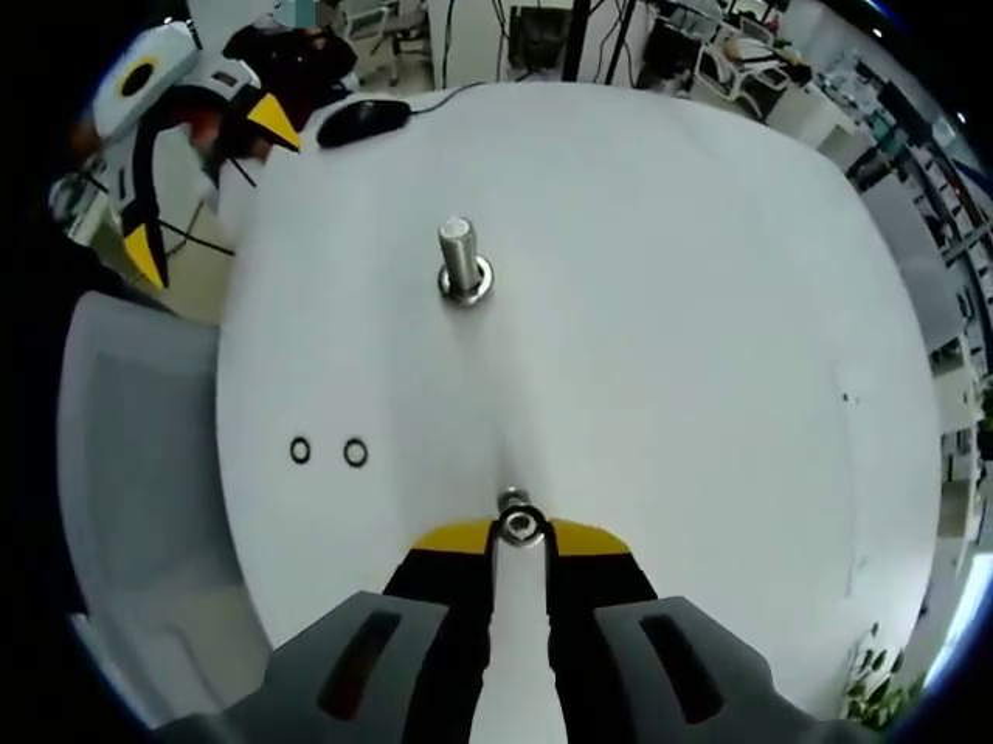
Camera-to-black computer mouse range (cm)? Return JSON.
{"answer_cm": 25.0}
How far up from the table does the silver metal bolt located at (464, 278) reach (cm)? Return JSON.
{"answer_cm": 6.8}
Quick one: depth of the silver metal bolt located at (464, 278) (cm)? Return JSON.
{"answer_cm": 19.1}
